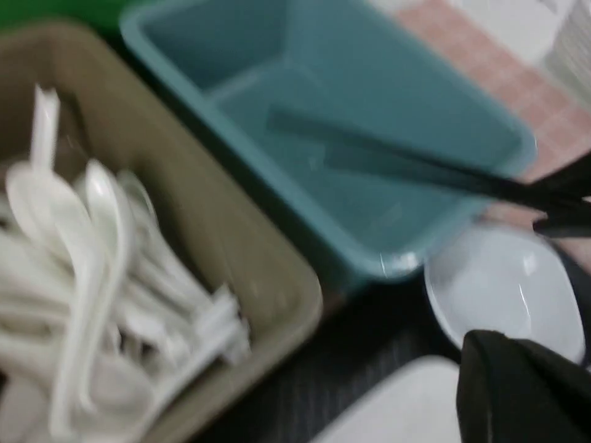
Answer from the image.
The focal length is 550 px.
Input: In this picture, how far from the camera is the spot at column 87, row 343?
Output: 32.1 centimeters
Input: Checking: how far is the spot at column 373, row 21 from my camera right now?
Output: 54.1 centimeters
Input: I'm trying to figure out if the spot at column 45, row 243 or the spot at column 13, row 95 is closer to the camera. Which?
Output: the spot at column 45, row 243
